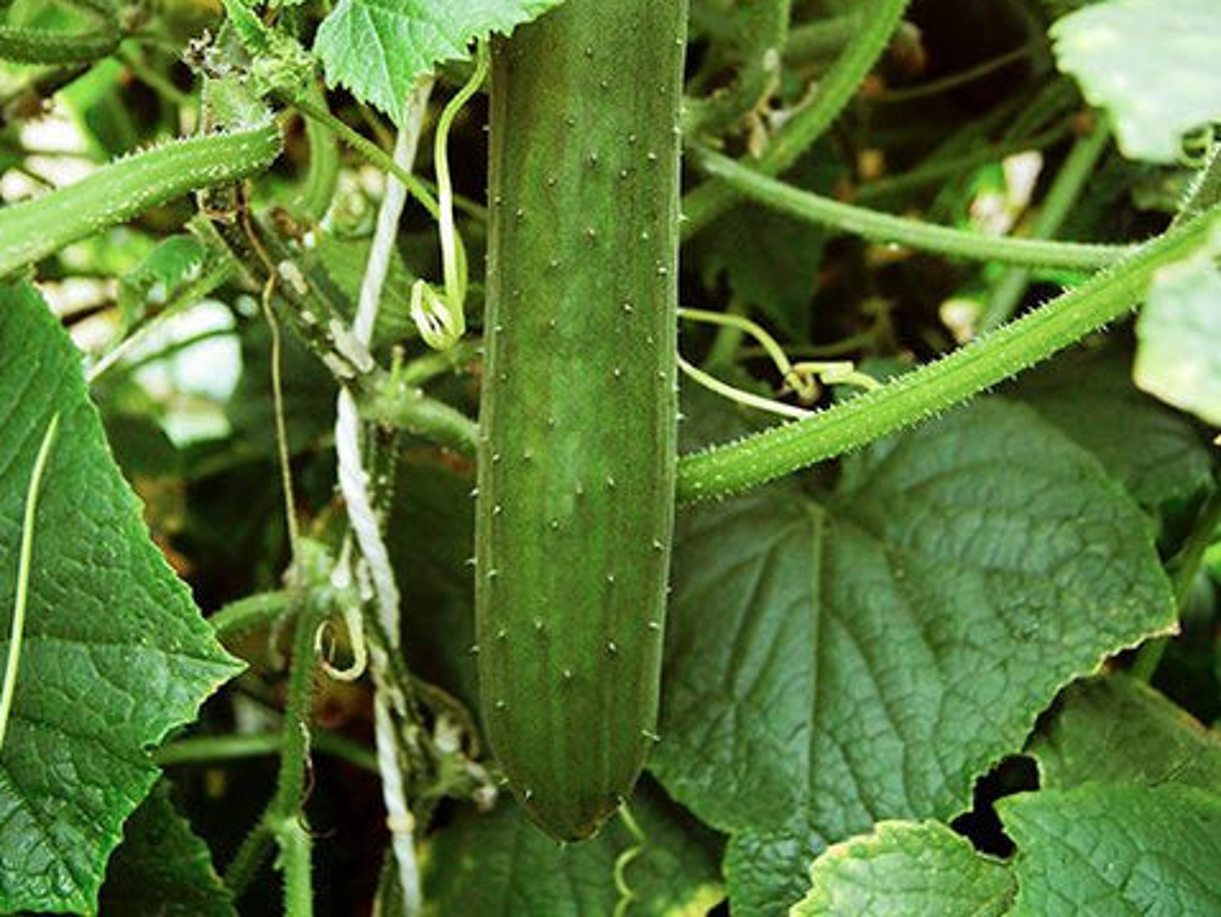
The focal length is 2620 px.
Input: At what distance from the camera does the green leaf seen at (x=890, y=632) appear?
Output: Approximately 0.664 m.
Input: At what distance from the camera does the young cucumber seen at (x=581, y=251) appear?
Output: Approximately 0.546 m.
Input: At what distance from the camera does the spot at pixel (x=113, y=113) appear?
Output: Approximately 0.923 m.
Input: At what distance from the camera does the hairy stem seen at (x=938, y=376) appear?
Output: Approximately 0.573 m.
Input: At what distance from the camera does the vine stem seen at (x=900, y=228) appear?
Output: Approximately 0.685 m.
